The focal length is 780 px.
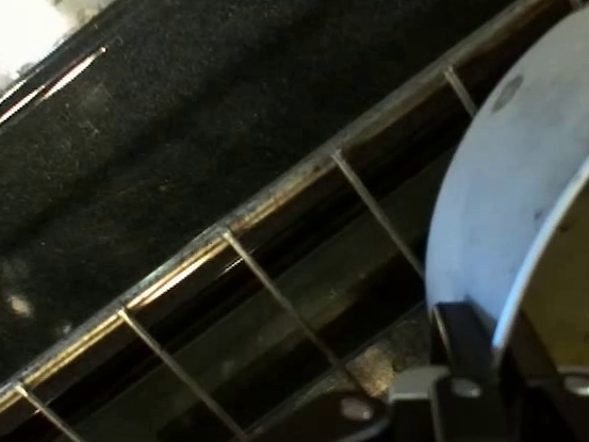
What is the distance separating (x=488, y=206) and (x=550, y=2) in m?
0.083

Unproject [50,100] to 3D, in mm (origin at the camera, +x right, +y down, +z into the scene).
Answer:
(-102, -50, 339)

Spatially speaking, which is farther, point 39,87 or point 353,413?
point 39,87

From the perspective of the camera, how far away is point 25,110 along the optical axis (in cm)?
33.7

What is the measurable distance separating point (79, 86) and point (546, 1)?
0.669 ft

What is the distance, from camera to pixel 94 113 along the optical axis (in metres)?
0.352

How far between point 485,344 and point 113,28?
0.237 metres

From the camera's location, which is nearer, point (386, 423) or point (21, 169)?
point (386, 423)

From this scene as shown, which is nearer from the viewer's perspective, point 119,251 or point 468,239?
point 468,239

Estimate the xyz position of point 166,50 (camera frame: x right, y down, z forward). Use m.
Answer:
(-0.055, -0.073, 0.345)

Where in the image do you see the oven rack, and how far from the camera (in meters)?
(229, 231), 0.222 meters

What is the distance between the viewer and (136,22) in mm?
329

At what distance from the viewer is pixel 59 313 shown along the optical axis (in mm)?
441

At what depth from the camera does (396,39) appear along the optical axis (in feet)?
1.304

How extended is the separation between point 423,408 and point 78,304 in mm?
344

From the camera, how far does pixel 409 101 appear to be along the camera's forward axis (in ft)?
0.708

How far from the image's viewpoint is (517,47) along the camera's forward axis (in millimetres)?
223

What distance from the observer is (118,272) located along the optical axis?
1.431ft
